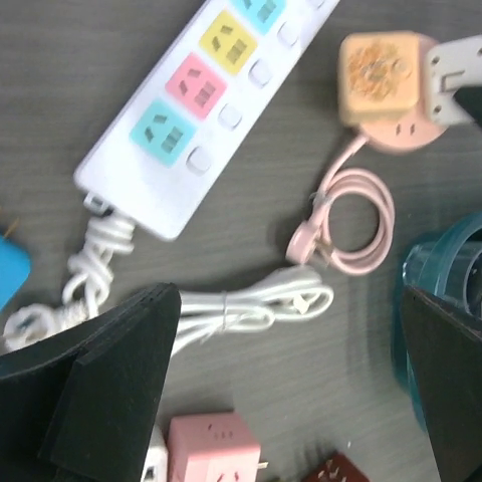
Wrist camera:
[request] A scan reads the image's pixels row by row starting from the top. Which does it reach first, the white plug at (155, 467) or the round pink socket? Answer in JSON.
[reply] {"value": "the round pink socket"}
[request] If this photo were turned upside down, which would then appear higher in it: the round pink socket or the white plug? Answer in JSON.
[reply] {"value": "the white plug"}
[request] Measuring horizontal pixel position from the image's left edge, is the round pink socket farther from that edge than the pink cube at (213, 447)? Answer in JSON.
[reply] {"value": "yes"}
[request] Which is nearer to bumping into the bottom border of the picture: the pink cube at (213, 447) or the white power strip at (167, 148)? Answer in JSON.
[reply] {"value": "the pink cube"}
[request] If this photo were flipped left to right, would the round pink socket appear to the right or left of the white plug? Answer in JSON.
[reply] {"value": "left"}
